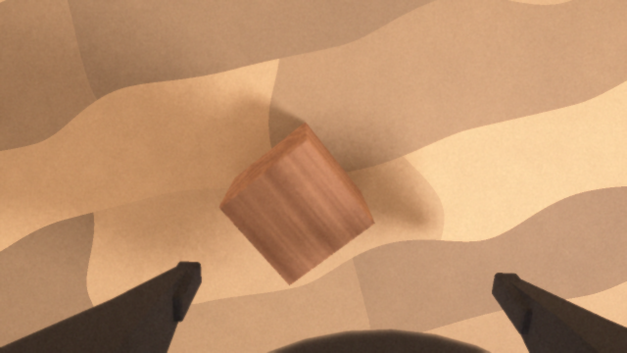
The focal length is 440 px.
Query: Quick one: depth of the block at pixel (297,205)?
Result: 11.7 cm
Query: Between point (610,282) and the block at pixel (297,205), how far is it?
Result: 12.5 cm
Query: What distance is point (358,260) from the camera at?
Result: 15.5 cm
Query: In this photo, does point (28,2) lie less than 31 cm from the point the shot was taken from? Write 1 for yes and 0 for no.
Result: 1
